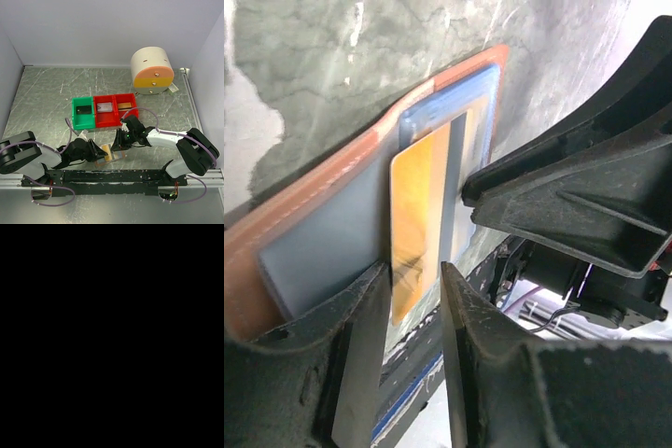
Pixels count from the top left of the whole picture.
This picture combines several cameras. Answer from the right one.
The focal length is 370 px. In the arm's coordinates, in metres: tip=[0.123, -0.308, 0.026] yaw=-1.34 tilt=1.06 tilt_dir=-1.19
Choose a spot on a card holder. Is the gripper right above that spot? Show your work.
Card holder: pixel (229, 271)
Spot straight below the gripper: (409, 262)
Error right in the picture ≈ -0.060 m
Error up in the picture ≈ 0.051 m (measured parallel to the ground, though from here the point appears below the landing spot)
Picture right, in the arm's axes = (cos(yaw), sin(yaw)) = (cos(-1.34), sin(-1.34)) = (0.229, -0.973)
Picture up, in the arm's axes = (-sin(yaw), cos(yaw)) = (0.973, 0.229)
Move = error right × picture right + error up × picture up = -0.060 × (0.229, -0.973) + 0.051 × (0.973, 0.229) = (0.036, 0.070) m
New position = tip + move = (0.123, -0.308) + (0.036, 0.070) = (0.159, -0.238) m
Distance to move = √(0.036² + 0.070²) = 0.079 m
Lined up (within 0.02 m)? 0.079 ≥ 0.02, so no
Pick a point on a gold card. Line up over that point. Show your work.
Gold card: pixel (415, 187)
Spot straight below the gripper: (409, 262)
Error right in the picture ≈ 0.007 m
Error up in the picture ≈ 0.034 m
Picture right, in the arm's axes = (cos(yaw), sin(yaw)) = (cos(-1.34), sin(-1.34)) = (0.229, -0.973)
Picture up, in the arm's axes = (-sin(yaw), cos(yaw)) = (0.973, 0.229)
Move = error right × picture right + error up × picture up = 0.007 × (0.229, -0.973) + 0.034 × (0.973, 0.229) = (0.035, 0.001) m
New position = tip + move = (0.123, -0.308) + (0.035, 0.001) = (0.158, -0.307) m
Distance to move = √(0.035² + 0.001²) = 0.035 m
Already lined up (within 0.02 m)? 0.035 ≥ 0.02, so no
